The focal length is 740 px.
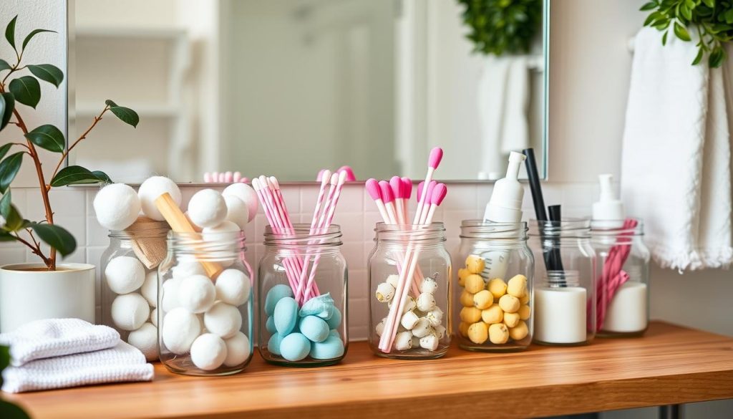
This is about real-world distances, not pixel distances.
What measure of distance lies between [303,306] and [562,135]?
0.60 metres

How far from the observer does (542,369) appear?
970 mm

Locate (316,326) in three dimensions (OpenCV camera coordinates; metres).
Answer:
(-0.07, 0.15, 0.97)

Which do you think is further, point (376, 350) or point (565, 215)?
point (565, 215)

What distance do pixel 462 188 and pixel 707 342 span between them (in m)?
0.46

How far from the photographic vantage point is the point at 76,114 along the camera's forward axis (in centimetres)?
108

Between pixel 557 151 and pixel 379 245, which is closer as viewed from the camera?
pixel 379 245

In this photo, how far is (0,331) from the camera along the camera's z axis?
3.19 ft

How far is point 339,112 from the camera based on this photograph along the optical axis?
1.21 meters

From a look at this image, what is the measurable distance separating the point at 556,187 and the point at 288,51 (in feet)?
1.72

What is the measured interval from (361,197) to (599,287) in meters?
0.42

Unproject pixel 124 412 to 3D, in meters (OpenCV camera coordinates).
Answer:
(-0.25, 0.21, 0.76)

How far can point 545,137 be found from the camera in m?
1.30

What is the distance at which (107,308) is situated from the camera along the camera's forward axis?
101 centimetres

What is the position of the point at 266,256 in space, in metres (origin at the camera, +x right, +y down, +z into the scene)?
(-0.14, 0.06, 1.03)

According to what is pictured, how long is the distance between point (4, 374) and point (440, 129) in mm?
762

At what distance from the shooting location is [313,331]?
97 cm

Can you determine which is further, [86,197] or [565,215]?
[565,215]

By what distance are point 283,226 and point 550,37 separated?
608 mm

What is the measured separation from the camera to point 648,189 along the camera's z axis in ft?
4.23

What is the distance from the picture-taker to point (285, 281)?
3.32 feet
